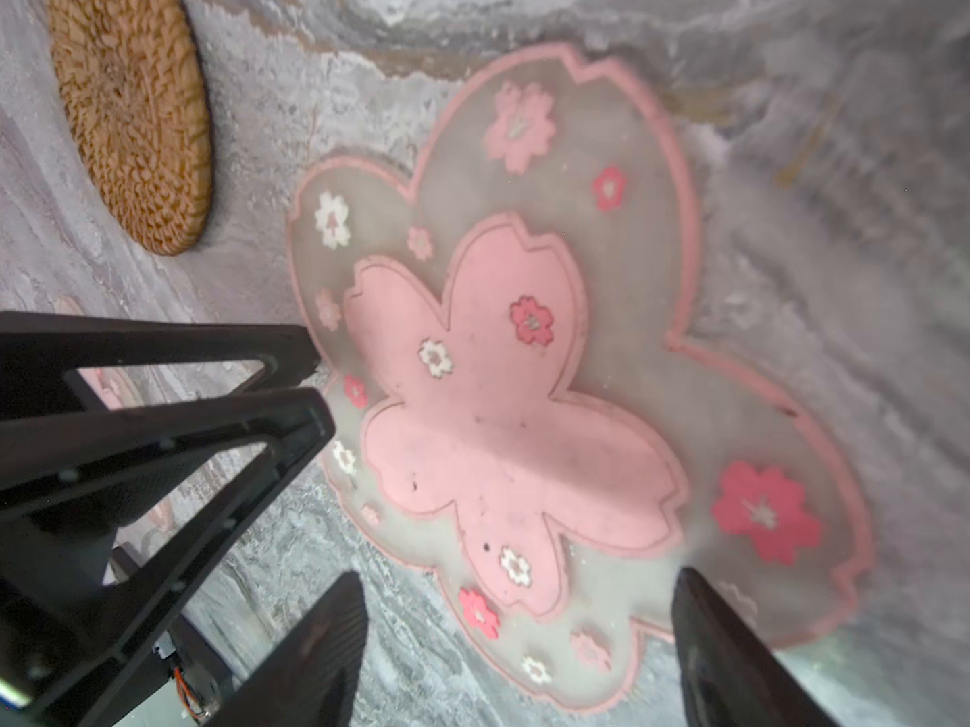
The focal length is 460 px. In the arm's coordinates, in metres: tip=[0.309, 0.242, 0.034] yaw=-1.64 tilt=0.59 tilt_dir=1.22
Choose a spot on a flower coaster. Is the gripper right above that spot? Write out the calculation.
Flower coaster: pixel (560, 454)
Spot straight below the gripper: (562, 527)
Offset right in the image ~ -0.001 m
Offset up in the image ~ 0.019 m
Image right, in the arm's axes = (cos(yaw), sin(yaw)) = (cos(-1.64), sin(-1.64)) = (-0.069, -0.998)
Image up, in the arm's axes = (-sin(yaw), cos(yaw)) = (0.998, -0.069)
Move = offset right * image right + offset up * image up = -0.001 * (-0.069, -0.998) + 0.019 * (0.998, -0.069) = (0.019, 0.000) m
Target = tip + move = (0.309, 0.242) + (0.019, 0.000) = (0.328, 0.242) m
Distance to move = sqrt(0.019**2 + 0.000**2) = 0.019 m
Lined up (within 0.02 m)? 0.019 < 0.02, so yes
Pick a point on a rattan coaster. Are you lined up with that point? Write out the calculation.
Rattan coaster: pixel (128, 71)
Spot straight below the gripper: (562, 527)
Offset right in the image ~ -0.169 m
Offset up in the image ~ 0.110 m
Image right, in the arm's axes = (cos(yaw), sin(yaw)) = (cos(-1.64), sin(-1.64)) = (-0.069, -0.998)
Image up, in the arm's axes = (-sin(yaw), cos(yaw)) = (0.998, -0.069)
Move = offset right * image right + offset up * image up = -0.169 * (-0.069, -0.998) + 0.110 * (0.998, -0.069) = (0.121, 0.161) m
Target = tip + move = (0.309, 0.242) + (0.121, 0.161) = (0.430, 0.403) m
Distance to move = sqrt(0.121**2 + 0.161**2) = 0.201 m
Lined up (within 0.02 m)? 0.201 >= 0.02, so no
